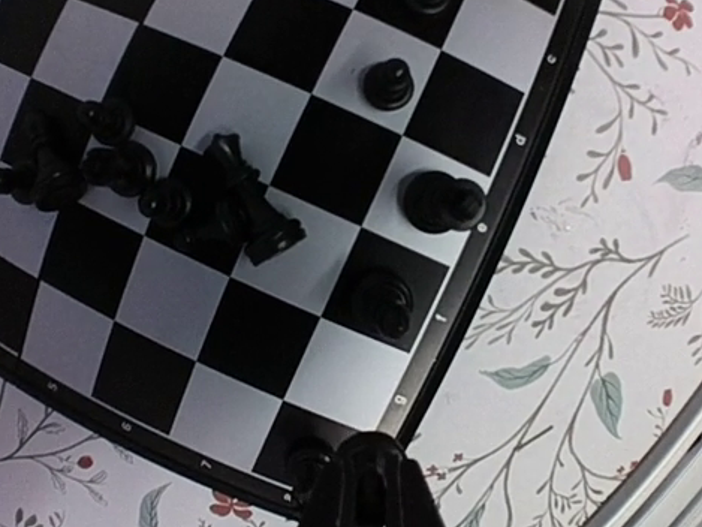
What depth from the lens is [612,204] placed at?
0.589 ft

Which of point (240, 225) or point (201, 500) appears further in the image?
point (201, 500)

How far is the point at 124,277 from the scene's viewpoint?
0.16m

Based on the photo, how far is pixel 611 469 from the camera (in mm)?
196

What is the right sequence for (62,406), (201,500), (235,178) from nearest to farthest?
(235,178) → (62,406) → (201,500)

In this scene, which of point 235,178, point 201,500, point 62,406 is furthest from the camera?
point 201,500

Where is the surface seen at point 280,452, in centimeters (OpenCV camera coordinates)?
(-2.5, 6.6, 17.0)

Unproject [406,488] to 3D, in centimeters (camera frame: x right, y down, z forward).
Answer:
(0.9, 3.9, 8.3)

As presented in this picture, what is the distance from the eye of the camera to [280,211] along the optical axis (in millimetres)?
158

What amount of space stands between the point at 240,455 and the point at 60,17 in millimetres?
167

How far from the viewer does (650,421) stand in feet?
0.64

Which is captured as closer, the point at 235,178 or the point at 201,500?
the point at 235,178

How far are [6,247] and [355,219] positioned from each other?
0.13 meters

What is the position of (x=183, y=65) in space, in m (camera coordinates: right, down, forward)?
(-0.055, -0.063, 0.150)

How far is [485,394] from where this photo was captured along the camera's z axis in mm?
187

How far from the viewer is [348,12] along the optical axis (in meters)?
0.15

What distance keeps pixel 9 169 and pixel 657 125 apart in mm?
239

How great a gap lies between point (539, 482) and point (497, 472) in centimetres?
2.1

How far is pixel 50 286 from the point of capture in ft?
0.52

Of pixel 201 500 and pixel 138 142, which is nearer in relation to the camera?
pixel 138 142

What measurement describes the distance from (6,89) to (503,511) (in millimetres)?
256

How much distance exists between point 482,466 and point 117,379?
143 millimetres

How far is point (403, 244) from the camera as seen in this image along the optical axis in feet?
0.53
